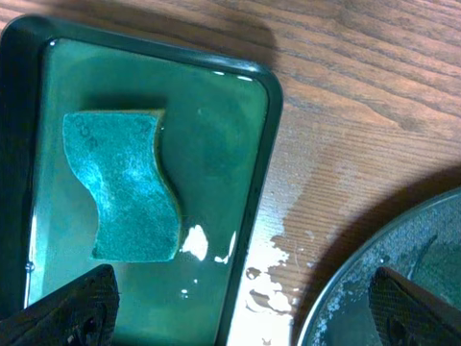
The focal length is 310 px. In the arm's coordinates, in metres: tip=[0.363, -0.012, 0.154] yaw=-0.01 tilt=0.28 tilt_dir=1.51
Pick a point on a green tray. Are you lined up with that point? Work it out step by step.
Green tray: at (255, 183)
Going straight down, the gripper lands at: (238, 179)
Gap right in the image: about 0.014 m
Gap up in the image: about -0.001 m
Image right, in the arm's axes = (cos(yaw), sin(yaw)) = (cos(-0.01), sin(-0.01)) = (1.000, -0.010)
Image up, in the arm's axes = (-sin(yaw), cos(yaw)) = (0.010, 1.000)
Move = gap right * image right + gap up * image up = 0.014 * (1.000, -0.010) + (-0.001) * (0.010, 1.000) = (0.014, -0.001) m
Target = tip + move = (0.363, -0.012) + (0.014, -0.001) = (0.377, -0.013) m
Distance to move = sqrt(0.014^2 + (-0.001)^2) = 0.014 m
Lined up (within 0.02 m)? 0.014 < 0.02, so yes
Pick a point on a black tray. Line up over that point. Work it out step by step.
Black tray: at (452, 251)
Going straight down, the gripper lands at: (238, 179)
Gap right in the image: about 0.183 m
Gap up in the image: about -0.061 m
Image right, in the arm's axes = (cos(yaw), sin(yaw)) = (cos(-0.01), sin(-0.01)) = (1.000, -0.010)
Image up, in the arm's axes = (-sin(yaw), cos(yaw)) = (0.010, 1.000)
Move = gap right * image right + gap up * image up = 0.183 * (1.000, -0.010) + (-0.061) * (0.010, 1.000) = (0.182, -0.063) m
Target = tip + move = (0.363, -0.012) + (0.182, -0.063) = (0.545, -0.075) m
Distance to move = sqrt(0.182^2 + (-0.063)^2) = 0.193 m
Lined up to begin with (within 0.02 m)? 0.193 >= 0.02, so no
